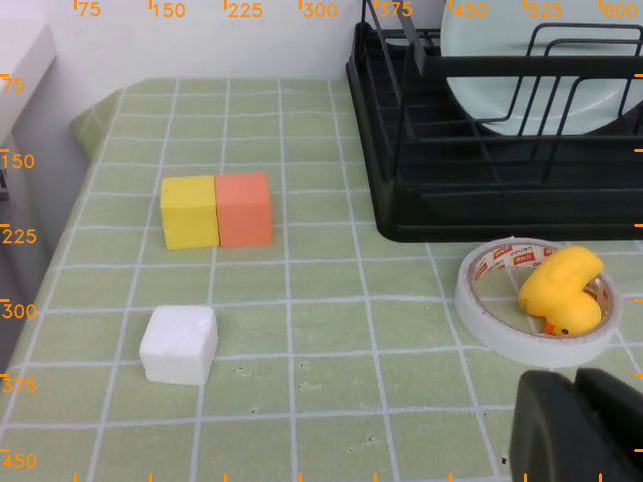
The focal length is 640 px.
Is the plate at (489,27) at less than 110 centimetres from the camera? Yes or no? yes
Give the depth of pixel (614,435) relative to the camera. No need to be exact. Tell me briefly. Pixel (614,435) sits about 9 centimetres away.
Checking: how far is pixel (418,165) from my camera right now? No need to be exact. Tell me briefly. 49 centimetres from the camera.
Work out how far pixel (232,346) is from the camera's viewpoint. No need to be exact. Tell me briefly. Somewhere near 39 centimetres.
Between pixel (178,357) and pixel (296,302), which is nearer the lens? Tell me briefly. Should be pixel (178,357).
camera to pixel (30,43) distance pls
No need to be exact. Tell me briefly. 61 centimetres, roughly.
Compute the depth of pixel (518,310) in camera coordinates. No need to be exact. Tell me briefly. Close to 41 centimetres.
